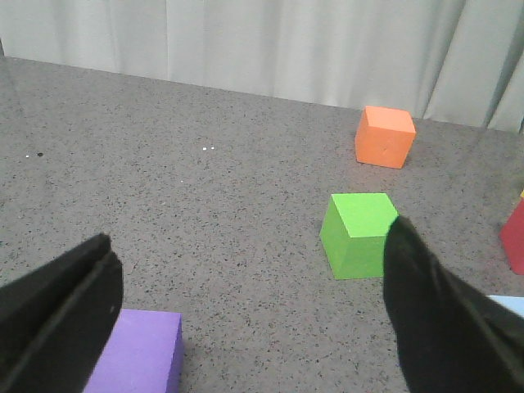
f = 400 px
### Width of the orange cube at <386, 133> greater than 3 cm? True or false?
true

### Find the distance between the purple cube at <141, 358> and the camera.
~26 cm

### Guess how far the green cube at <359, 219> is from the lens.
~39 cm

